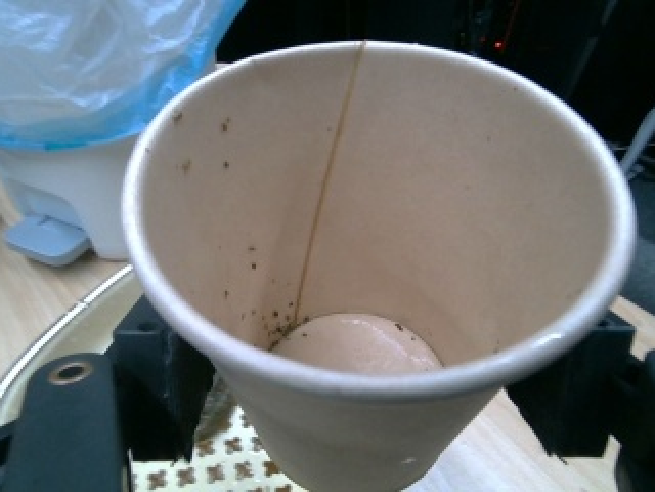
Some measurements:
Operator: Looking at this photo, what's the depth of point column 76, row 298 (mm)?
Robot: 357
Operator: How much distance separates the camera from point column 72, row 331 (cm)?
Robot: 18.8
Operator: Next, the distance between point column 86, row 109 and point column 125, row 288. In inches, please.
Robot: 5.4
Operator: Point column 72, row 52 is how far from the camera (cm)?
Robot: 25.4
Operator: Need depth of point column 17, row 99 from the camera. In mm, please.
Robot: 268
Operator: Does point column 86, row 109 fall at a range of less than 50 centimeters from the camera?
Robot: yes
